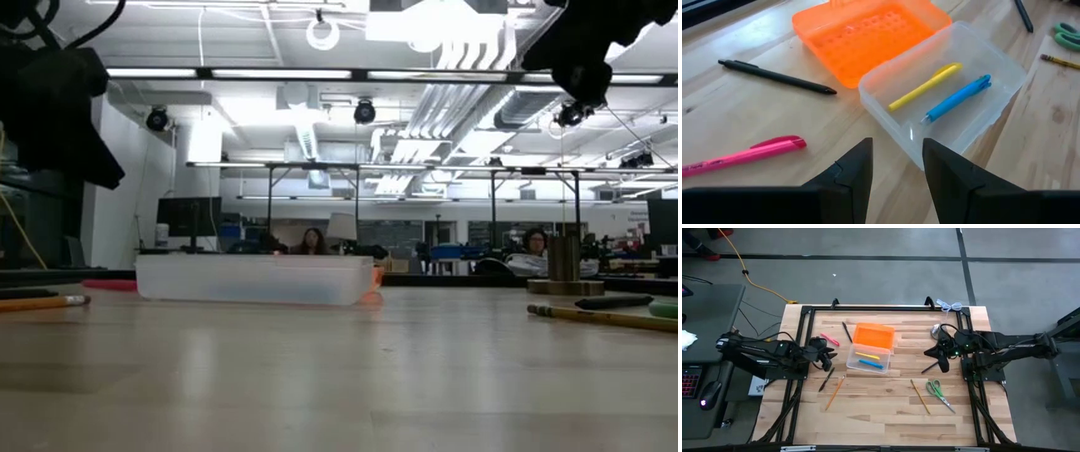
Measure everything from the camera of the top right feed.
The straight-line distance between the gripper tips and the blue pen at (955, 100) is 0.183m.
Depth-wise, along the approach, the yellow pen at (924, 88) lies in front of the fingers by 0.172m.
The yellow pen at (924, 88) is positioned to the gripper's right.
